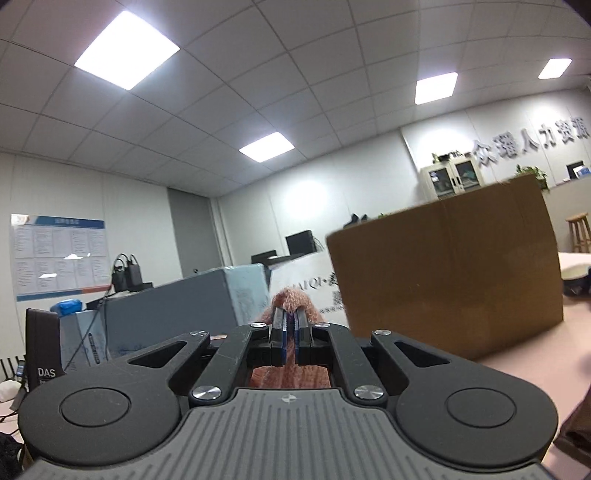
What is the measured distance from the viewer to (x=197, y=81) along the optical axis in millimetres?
1944

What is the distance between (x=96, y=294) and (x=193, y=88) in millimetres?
2266

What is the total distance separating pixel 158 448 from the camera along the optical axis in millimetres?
37

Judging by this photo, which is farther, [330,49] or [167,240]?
[167,240]

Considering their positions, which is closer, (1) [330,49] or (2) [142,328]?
(2) [142,328]

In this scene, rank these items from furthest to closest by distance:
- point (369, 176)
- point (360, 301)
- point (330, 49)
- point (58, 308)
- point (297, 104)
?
point (369, 176), point (297, 104), point (330, 49), point (58, 308), point (360, 301)

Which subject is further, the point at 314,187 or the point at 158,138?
the point at 314,187

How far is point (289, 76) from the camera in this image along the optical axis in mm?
2202

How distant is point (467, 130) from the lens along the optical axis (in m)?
3.280

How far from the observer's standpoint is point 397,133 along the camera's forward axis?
3722mm

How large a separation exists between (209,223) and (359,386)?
4676 mm

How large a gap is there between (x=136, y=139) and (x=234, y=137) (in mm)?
1164

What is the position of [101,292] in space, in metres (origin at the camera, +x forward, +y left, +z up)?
(2.435, 1.996, -0.485)

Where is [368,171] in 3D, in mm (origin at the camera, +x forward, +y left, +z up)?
(3913, -1212, 1151)

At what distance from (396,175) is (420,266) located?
380.8 centimetres

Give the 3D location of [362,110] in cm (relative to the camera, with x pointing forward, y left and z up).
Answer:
(307.8, -94.6, 172.5)

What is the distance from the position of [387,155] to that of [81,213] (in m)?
4.150

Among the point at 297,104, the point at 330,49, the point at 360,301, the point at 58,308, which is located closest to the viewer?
the point at 360,301

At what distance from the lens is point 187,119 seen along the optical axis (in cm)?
241.9

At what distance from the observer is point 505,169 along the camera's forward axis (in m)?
3.072

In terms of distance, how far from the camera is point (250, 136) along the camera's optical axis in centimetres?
310.9

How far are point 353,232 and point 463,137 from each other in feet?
13.837

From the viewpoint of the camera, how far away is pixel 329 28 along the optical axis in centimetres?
165.9
